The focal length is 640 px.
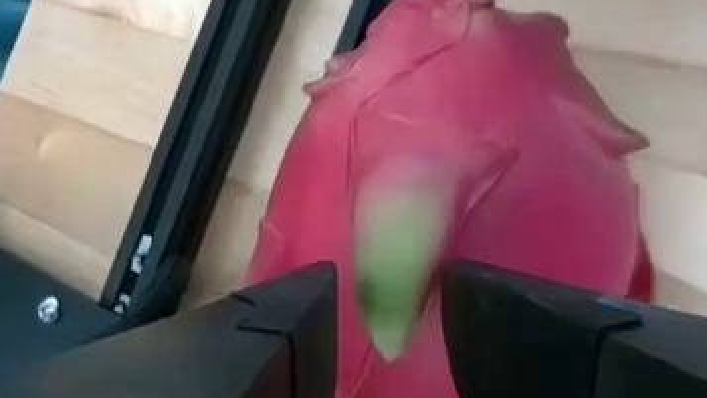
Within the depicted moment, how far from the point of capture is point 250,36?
0.250m

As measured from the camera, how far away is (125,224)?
27.5 centimetres

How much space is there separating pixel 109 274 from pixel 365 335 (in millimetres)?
184

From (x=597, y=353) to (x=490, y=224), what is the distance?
5.7 centimetres

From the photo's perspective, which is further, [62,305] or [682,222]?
[62,305]

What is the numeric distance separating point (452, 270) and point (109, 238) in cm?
21.4

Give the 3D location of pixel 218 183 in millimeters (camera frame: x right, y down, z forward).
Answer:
(-54, -6, 255)

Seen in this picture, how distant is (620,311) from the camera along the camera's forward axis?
0.070m

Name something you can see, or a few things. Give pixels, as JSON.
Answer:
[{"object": "pink dragon fruit", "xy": [496, 139]}]

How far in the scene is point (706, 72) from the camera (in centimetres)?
18.2

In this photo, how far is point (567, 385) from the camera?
6.6 centimetres

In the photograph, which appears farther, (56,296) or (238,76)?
(56,296)

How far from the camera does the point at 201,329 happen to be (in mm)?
68

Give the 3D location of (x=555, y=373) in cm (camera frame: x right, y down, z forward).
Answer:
(2.1, 1.8, 6.8)

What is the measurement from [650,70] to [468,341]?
13.7cm

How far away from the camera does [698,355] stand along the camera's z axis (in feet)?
0.180

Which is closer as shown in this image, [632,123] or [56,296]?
[632,123]

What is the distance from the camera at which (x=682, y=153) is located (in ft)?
0.597
